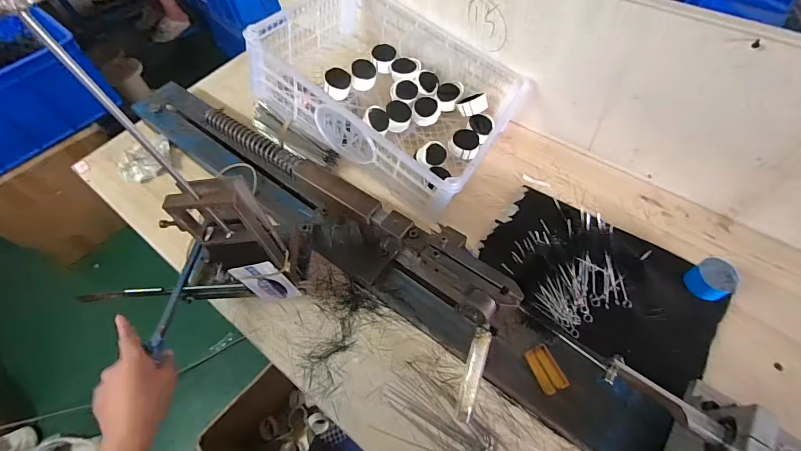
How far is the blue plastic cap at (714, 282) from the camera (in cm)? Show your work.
Edge pixels: (682, 279), (739, 279)
Physical size ≈ 7.8 cm
Size in pixels = 739 − 682 = 57 px
Focal length ≈ 370 px
Distance from the camera = focal length × physical size ÷ size in pixels = 370 × 7.8 ÷ 57 = 50.6 cm
